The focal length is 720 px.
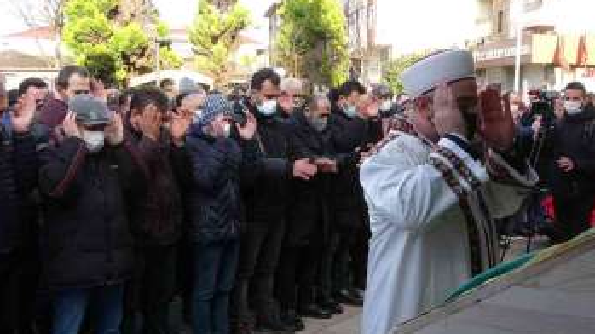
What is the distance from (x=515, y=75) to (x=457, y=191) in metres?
36.1

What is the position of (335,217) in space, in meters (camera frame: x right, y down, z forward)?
(0.34, 0.46, 6.47)

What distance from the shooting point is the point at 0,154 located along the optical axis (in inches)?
159

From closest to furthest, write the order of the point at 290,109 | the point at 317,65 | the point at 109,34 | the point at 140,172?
the point at 140,172, the point at 290,109, the point at 109,34, the point at 317,65

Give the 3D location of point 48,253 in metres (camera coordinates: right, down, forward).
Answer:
(-1.41, 0.49, 4.08)

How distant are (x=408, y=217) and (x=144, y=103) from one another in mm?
3246

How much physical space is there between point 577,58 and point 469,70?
114 ft

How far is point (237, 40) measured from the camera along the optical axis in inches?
1663

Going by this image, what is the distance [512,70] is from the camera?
4019 centimetres

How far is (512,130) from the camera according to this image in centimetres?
235

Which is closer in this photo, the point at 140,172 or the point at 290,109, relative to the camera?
the point at 140,172

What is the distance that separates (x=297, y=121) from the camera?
20.0 ft

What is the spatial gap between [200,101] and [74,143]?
1.31 meters

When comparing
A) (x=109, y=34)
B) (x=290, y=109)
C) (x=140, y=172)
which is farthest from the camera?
(x=109, y=34)

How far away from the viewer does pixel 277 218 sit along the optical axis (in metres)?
5.78

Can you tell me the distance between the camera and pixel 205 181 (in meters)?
4.99

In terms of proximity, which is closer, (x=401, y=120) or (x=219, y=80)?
(x=401, y=120)

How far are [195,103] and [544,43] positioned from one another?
32130mm

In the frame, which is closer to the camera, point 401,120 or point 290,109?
point 401,120

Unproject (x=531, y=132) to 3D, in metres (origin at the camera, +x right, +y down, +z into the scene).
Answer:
(2.32, -0.35, 7.08)

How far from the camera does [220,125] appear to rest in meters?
5.13

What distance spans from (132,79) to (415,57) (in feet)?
65.6

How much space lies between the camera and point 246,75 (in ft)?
143
